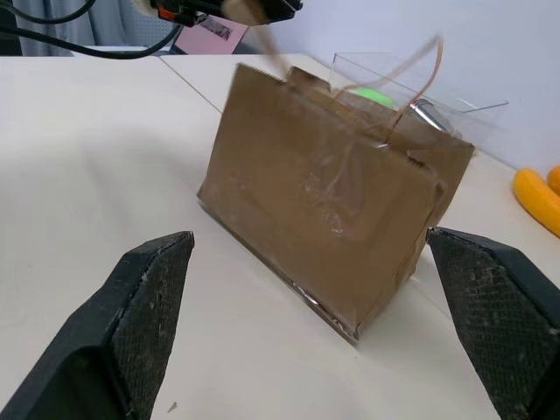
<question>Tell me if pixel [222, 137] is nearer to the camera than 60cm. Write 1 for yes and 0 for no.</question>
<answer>1</answer>
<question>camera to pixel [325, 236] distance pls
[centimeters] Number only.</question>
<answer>25.8</answer>
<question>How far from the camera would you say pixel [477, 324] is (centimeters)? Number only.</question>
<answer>7.8</answer>
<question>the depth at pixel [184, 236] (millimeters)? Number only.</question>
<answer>95</answer>
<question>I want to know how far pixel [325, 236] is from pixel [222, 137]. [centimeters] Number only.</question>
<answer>12.6</answer>
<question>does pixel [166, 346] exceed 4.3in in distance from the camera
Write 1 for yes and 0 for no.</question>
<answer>0</answer>
